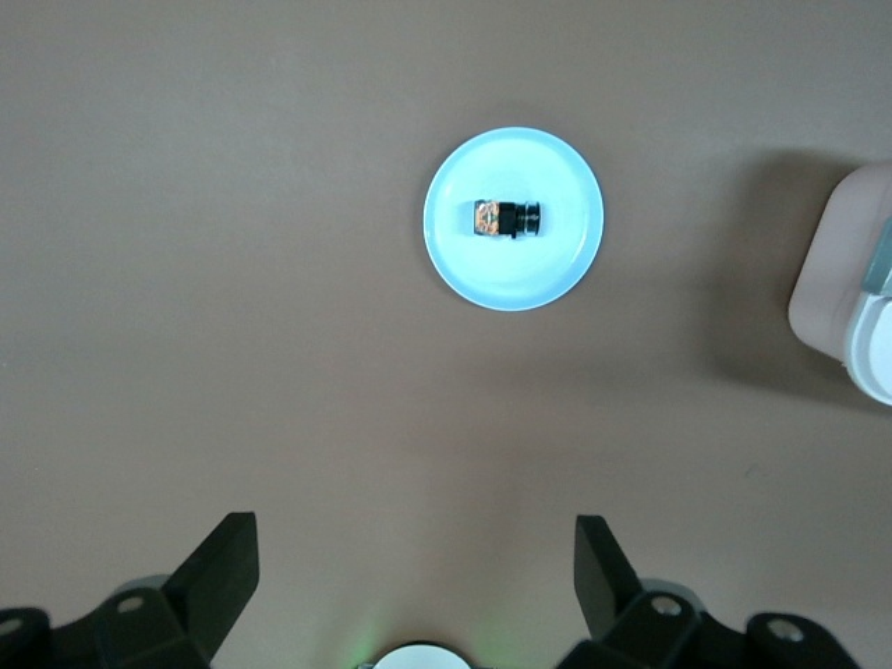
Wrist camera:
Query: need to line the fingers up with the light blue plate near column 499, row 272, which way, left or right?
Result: right
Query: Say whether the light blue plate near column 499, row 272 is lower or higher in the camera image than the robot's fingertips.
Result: higher
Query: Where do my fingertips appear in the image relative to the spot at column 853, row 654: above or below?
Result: above
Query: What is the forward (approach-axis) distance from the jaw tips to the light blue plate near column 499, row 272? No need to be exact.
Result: approx. 17 in
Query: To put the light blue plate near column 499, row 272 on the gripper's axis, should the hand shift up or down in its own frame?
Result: up
